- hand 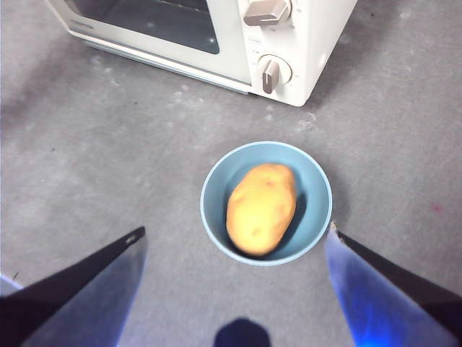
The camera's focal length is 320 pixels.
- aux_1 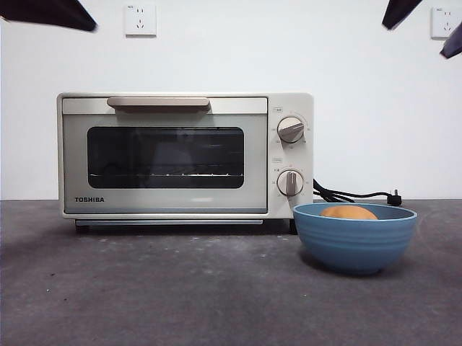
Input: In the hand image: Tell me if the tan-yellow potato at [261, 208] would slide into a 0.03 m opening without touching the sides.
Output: No
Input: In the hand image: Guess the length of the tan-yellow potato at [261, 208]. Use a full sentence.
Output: The real-world length of the tan-yellow potato at [261, 208] comes to approximately 0.093 m.
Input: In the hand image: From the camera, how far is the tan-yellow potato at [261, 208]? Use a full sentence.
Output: From the lens, the tan-yellow potato at [261, 208] is about 0.294 m away.
